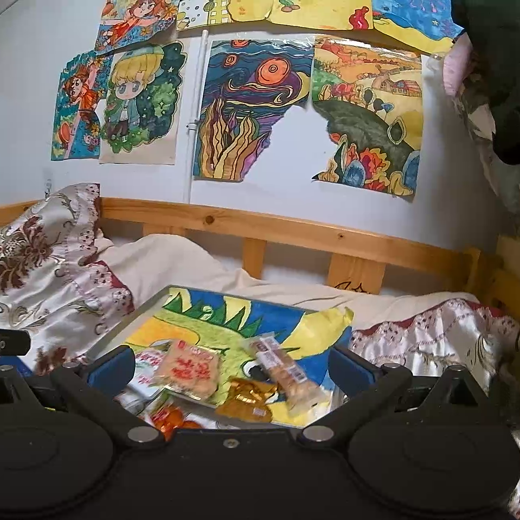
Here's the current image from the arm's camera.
Q: Someone told to hand over the right one of the snack packets at pixel <187, 369> and the long bar, as seen in this photo, gives the snack packets at pixel <187, 369>. Was that wrong?
A. no B. yes
A: B. yes
Q: If a box is put right beside the long bar on its right-hand side in the picture, is it horizontally closer to the snack packets at pixel <187, 369> than the long bar is?
A. no B. yes
A: A. no
Q: With the gripper at the image centre, which of its sides is more likely to bump the tray at pixel <147, 315>, left or right?
A. right B. left
A: B. left
